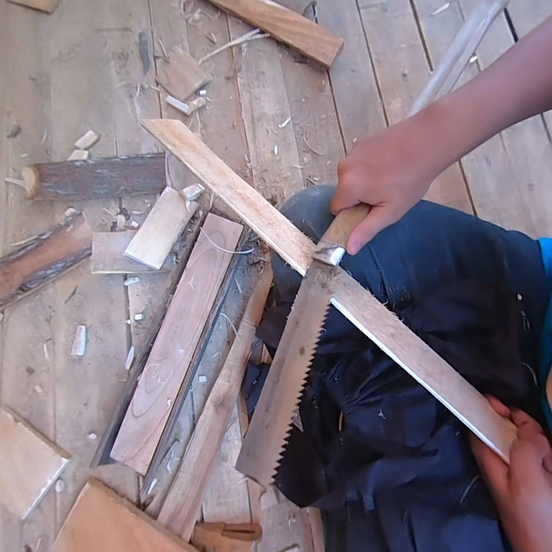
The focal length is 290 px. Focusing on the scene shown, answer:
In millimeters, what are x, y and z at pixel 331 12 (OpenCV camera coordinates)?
(114, -543, 599)

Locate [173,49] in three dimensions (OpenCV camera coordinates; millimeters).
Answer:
(-209, -462, 592)

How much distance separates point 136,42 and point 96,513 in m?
0.849

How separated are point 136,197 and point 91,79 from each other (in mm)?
290

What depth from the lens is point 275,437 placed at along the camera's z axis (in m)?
0.219

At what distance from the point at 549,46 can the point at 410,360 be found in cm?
27.4

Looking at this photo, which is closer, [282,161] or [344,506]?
[344,506]

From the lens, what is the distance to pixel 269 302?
50.4 cm

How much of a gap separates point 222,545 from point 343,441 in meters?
0.275

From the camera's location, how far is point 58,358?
48.8 cm

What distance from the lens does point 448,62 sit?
0.327 metres

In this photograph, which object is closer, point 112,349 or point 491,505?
point 491,505

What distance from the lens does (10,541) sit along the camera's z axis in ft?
1.426

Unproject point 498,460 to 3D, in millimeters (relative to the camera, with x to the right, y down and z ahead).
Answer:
(193, 160, 252)

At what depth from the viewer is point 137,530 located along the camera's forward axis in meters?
0.407

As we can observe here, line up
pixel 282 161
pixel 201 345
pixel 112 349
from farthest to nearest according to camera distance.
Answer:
pixel 282 161 → pixel 112 349 → pixel 201 345

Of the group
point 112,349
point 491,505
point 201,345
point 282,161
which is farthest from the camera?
point 282,161

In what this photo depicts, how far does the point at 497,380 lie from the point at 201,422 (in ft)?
1.273

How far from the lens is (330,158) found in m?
0.547

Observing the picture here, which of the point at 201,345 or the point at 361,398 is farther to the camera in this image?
the point at 201,345

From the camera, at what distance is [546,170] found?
54.0cm

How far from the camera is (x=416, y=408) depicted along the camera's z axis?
11.05 inches

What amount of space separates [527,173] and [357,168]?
48.3 centimetres
